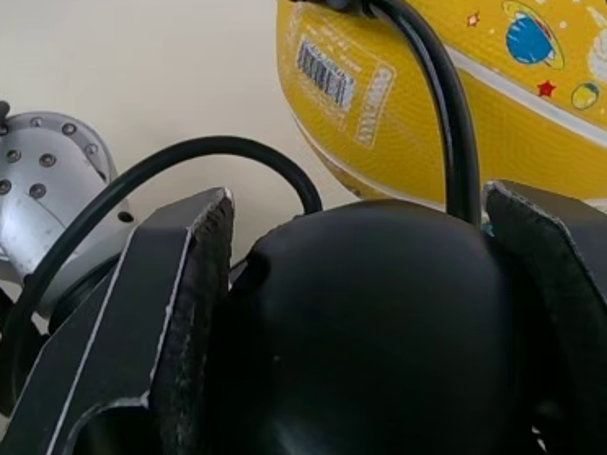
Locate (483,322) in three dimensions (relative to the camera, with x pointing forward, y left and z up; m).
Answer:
(0.074, -0.020, -0.011)

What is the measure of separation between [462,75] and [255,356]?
15.0cm

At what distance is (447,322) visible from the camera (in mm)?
73

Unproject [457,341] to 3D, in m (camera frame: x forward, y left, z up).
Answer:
(0.072, -0.017, -0.012)

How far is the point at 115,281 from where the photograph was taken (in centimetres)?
7.0

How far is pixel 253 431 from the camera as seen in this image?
0.07 meters

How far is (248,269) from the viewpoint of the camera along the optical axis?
0.09 metres

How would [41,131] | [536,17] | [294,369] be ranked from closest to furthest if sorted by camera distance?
[294,369], [536,17], [41,131]

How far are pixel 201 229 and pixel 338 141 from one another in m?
0.17

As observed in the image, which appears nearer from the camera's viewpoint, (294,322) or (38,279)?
(294,322)

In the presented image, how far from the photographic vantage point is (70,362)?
6.3 centimetres

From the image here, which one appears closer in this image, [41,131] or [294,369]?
[294,369]

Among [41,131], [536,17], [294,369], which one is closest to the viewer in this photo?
[294,369]

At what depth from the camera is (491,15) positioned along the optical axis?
19.2 cm

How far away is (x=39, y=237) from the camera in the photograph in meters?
0.23

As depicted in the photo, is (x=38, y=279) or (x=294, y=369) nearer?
(x=294, y=369)

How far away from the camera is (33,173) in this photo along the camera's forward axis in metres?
0.23

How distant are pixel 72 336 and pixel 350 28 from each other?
6.68 inches

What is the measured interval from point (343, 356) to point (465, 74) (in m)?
0.15

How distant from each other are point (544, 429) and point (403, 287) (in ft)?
0.07

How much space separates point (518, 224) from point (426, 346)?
0.02 meters

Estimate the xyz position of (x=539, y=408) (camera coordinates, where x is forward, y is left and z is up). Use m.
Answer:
(0.073, -0.026, -0.020)

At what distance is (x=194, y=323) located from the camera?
75mm
